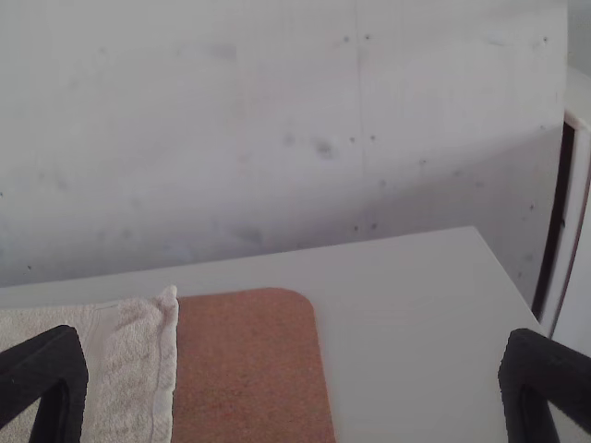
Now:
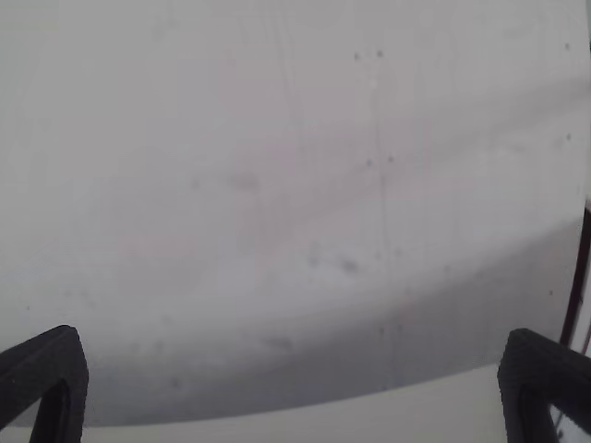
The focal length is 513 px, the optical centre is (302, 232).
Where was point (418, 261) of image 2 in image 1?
[394, 151]
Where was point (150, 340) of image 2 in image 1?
[116, 227]
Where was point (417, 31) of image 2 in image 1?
out of view
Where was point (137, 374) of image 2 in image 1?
[101, 267]
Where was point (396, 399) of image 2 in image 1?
[369, 246]
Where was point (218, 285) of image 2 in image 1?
[189, 165]
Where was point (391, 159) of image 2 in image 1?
[367, 42]
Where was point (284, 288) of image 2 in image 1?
[256, 170]
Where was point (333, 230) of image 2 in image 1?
[308, 110]
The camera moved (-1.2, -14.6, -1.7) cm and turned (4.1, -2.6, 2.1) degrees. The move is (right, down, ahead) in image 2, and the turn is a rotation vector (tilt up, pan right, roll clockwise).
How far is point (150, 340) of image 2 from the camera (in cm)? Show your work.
Match in image 1: (116, 227)
Lens distortion: too large to triangulate
Estimated depth ≈ 96.3 cm
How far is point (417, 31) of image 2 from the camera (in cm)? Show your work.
Match in image 1: out of view, so can't triangulate
Estimated depth ≈ 72.6 cm
